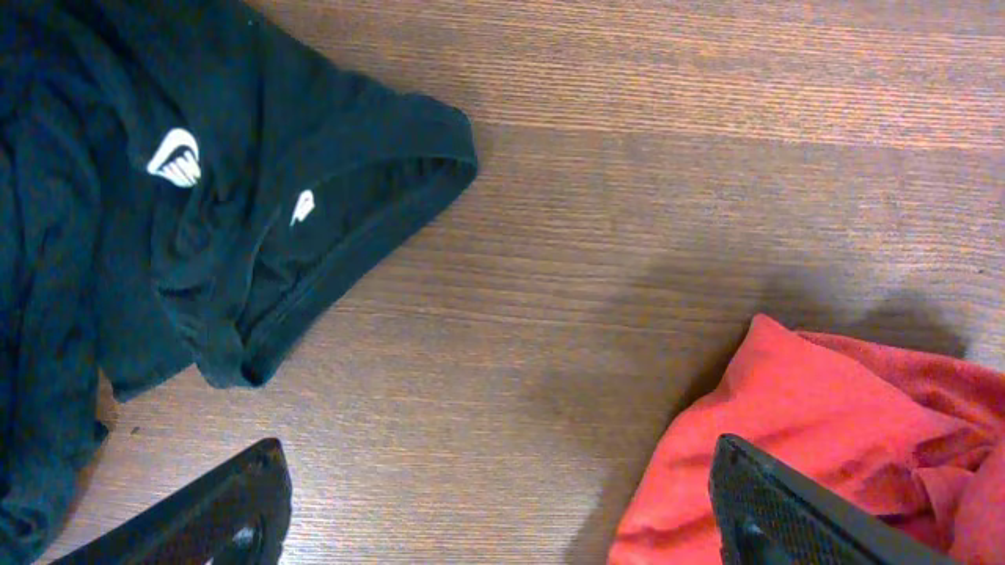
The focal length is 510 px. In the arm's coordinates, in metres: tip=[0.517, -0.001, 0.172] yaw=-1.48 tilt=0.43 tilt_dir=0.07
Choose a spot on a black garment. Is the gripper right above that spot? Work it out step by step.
Black garment: pixel (225, 171)
Spot straight below the gripper: (499, 337)
Gap right in the image ≈ -0.129 m
Gap up in the image ≈ 0.081 m
Image right, in the arm's axes = (cos(yaw), sin(yaw)) = (cos(-1.48), sin(-1.48)) = (0.091, -0.996)
Image up, in the arm's axes = (-sin(yaw), cos(yaw)) = (0.996, 0.091)
Move = gap right × image right + gap up × image up = -0.129 × (0.091, -0.996) + 0.081 × (0.996, 0.091) = (0.069, 0.136) m
Goal = tip + move = (0.517, -0.001) + (0.069, 0.136) = (0.586, 0.135) m
Distance to move = √(0.069² + 0.136²) = 0.153 m
Lined up (within 0.02 m)? 0.153 ≥ 0.02, so no
